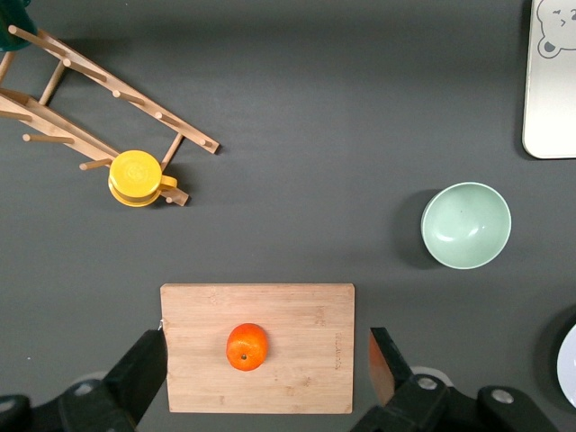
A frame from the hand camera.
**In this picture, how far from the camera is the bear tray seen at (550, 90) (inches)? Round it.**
That's 22 in.

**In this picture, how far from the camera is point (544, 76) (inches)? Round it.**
That's 22 in.

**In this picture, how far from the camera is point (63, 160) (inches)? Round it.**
That's 23 in.

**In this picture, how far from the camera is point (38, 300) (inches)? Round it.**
That's 24 in.

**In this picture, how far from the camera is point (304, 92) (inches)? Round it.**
That's 22 in.

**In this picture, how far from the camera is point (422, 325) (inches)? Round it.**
That's 24 in.

